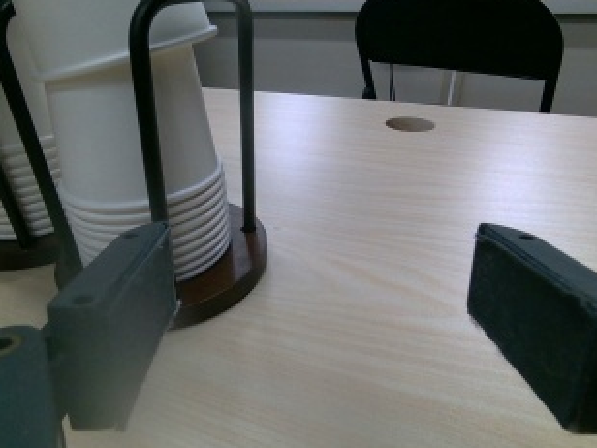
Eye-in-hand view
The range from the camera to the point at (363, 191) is 11.8 inches.
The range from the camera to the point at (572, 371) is 2.7 inches.
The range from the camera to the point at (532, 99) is 54.3 inches.
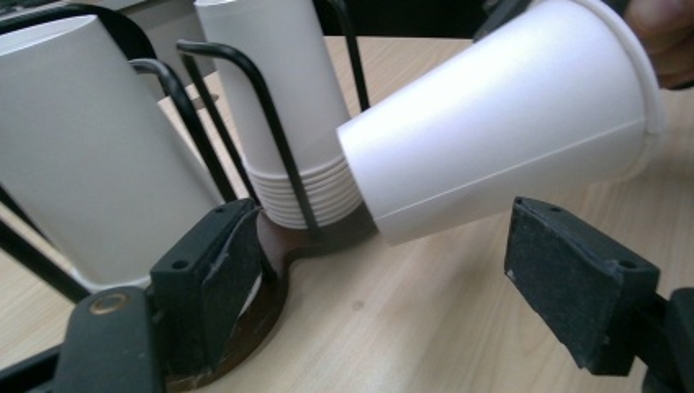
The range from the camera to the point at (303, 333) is 7.3 inches.
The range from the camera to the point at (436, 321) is 7.0 inches.
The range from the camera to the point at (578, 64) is 4.2 inches.
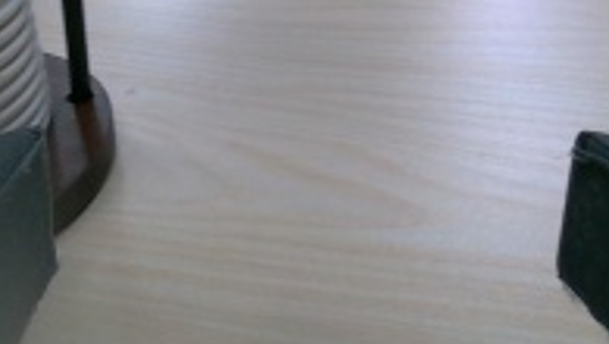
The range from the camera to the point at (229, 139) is 8.6 inches.
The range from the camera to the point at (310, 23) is 11.2 inches.
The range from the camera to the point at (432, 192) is 8.0 inches.
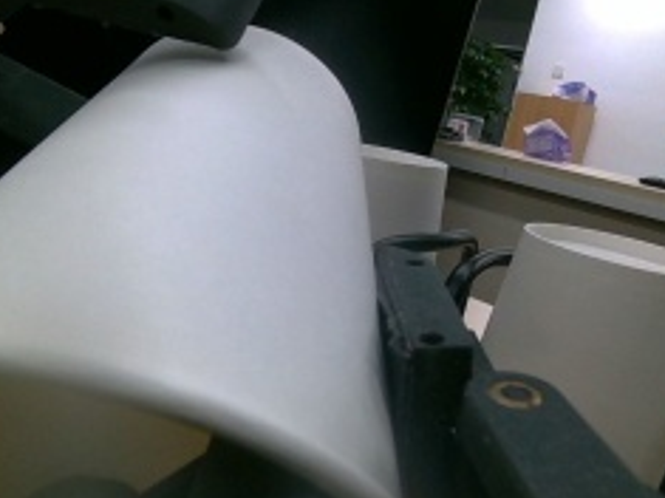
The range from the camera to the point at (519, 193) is 66.3 inches.
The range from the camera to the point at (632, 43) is 133.7 inches.
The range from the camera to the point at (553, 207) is 64.0 inches.
